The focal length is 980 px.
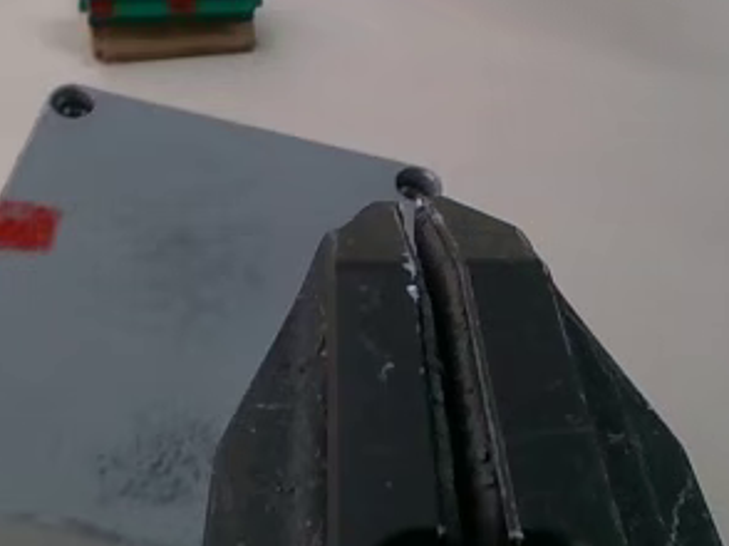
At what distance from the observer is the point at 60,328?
0.449ft

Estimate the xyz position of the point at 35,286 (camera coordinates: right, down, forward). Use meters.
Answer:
(-0.047, 0.002, 0.140)

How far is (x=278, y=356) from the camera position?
0.248 ft

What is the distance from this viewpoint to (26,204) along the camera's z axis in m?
0.147

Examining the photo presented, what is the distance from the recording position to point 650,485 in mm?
65

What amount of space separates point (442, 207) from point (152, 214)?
3.07 inches

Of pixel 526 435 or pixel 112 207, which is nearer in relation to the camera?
pixel 526 435

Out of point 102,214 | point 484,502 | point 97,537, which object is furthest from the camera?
point 102,214

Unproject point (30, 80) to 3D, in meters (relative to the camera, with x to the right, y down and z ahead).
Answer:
(-0.080, -0.046, 0.229)

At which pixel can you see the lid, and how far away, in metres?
[179,308], 0.142 metres

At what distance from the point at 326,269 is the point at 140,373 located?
66 millimetres

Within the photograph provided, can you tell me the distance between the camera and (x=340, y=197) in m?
0.160

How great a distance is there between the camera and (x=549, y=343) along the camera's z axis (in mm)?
70

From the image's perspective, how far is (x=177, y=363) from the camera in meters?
0.137

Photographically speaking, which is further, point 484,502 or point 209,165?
point 209,165

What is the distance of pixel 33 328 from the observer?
136 mm

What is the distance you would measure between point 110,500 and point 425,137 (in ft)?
0.461
